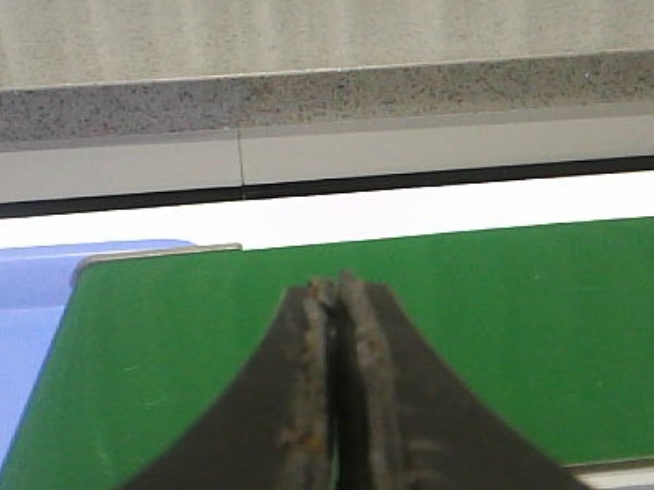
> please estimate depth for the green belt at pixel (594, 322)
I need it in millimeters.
around 324 millimeters
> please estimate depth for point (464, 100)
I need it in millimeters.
around 539 millimeters
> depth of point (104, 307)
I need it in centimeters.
around 34.3 centimeters
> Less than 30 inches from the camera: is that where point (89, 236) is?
yes
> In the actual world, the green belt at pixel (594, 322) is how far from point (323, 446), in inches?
around 10.7 inches
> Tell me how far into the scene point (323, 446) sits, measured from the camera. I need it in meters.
around 0.074 meters
